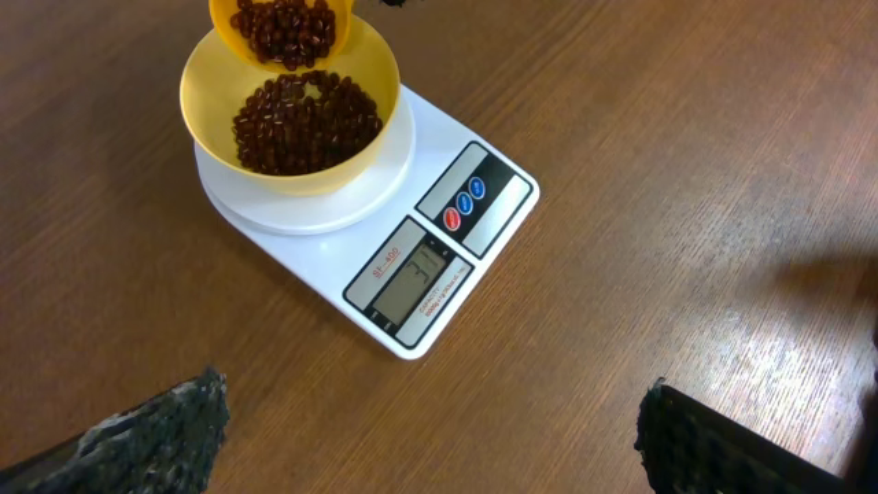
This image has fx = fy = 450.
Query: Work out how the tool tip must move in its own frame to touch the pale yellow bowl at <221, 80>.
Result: left: 131 mm, then up: 46 mm, then forward: 213 mm
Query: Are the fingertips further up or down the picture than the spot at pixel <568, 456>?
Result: up
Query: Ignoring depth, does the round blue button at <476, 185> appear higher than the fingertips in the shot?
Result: yes
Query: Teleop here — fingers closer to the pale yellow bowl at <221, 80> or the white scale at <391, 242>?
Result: the white scale
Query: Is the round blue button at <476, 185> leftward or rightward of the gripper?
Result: right
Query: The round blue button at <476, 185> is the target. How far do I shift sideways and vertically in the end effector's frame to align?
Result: right: 26 mm, then down: 24 mm
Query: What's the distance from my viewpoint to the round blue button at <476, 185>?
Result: 306 mm
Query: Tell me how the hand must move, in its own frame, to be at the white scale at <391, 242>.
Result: left: 30 mm, then down: 50 mm, then forward: 188 mm
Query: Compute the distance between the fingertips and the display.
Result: 193 mm
